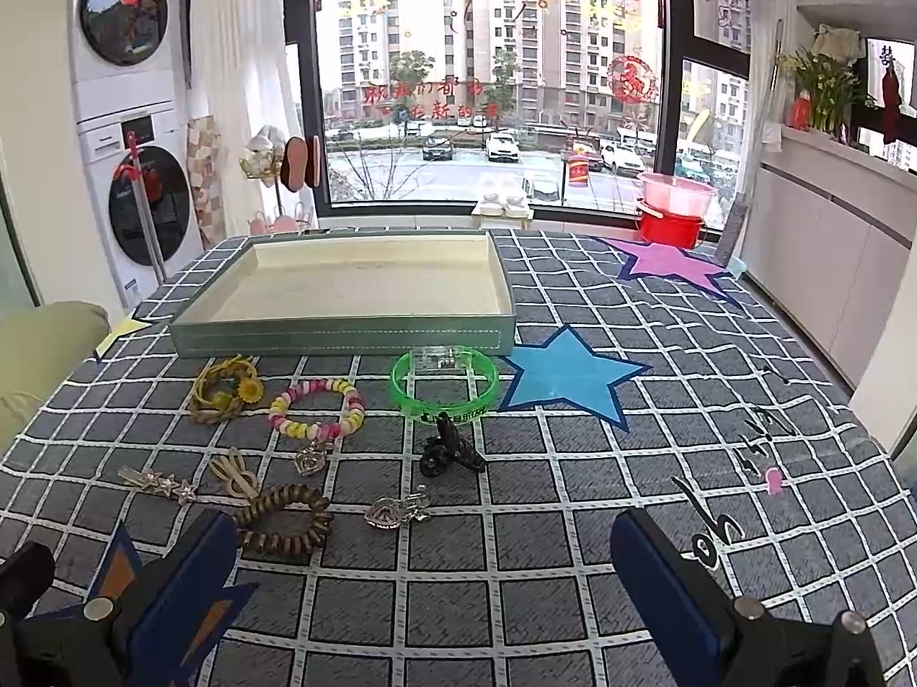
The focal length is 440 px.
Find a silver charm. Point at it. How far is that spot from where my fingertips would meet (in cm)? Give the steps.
Where the fingertips would meet: at (424, 509), depth: about 12.9 cm
Silver charm: at (387, 514), depth: about 22.1 cm
Forward = object depth - fingertip depth = 22.1 - 12.9 = 9.2 cm
Right of the fingertips: about -1.8 cm
Down from the fingertips: about 2.9 cm
Total distance = sqrt(forward^2 + right^2 + down^2) = sqrt(9.2^2 + (-1.8)^2 + 2.9^2) = 9.8 cm
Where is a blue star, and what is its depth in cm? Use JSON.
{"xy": [559, 371], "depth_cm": 32.2}
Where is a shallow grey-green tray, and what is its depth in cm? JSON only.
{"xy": [343, 290], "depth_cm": 43.5}
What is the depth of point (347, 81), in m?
1.757
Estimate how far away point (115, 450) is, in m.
0.262
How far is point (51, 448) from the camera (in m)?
0.263
